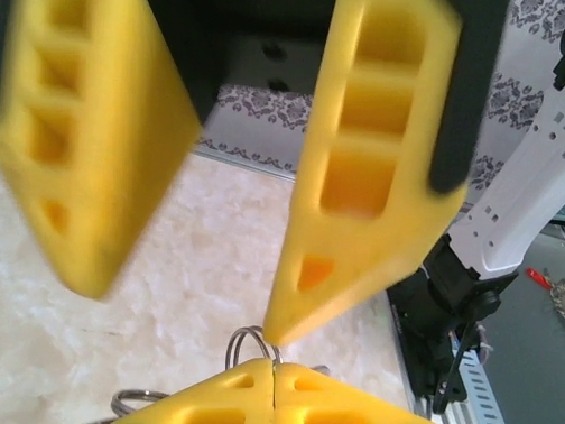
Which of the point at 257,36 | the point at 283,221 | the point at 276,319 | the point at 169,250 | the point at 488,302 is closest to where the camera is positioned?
the point at 276,319

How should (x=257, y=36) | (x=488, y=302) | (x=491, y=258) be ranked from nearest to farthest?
1. (x=257, y=36)
2. (x=491, y=258)
3. (x=488, y=302)

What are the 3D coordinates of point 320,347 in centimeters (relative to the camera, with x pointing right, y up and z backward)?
(4.2, -15.0, -48.8)

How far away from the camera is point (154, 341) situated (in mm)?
417

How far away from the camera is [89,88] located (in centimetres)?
7.8

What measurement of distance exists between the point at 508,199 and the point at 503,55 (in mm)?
357

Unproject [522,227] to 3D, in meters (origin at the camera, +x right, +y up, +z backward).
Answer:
(0.224, -0.014, -0.414)

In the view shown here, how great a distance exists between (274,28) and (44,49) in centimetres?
5.8

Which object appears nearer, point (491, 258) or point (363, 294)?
point (363, 294)

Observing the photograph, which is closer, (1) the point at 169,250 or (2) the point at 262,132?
(1) the point at 169,250

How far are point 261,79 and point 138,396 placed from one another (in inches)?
13.24

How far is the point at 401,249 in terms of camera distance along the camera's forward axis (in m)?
0.069

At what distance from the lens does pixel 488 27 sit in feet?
0.222

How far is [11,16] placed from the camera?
0.080m

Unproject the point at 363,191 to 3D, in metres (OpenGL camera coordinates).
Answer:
(0.014, 0.003, -0.076)

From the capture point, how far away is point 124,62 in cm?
8.2

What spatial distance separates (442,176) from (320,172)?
0.061ft

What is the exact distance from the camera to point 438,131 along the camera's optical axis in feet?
0.224

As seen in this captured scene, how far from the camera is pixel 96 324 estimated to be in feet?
1.338

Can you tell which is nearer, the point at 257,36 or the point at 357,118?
the point at 357,118

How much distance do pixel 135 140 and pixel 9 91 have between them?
0.024 metres

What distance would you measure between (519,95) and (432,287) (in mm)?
391

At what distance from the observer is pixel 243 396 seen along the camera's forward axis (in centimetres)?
7.4
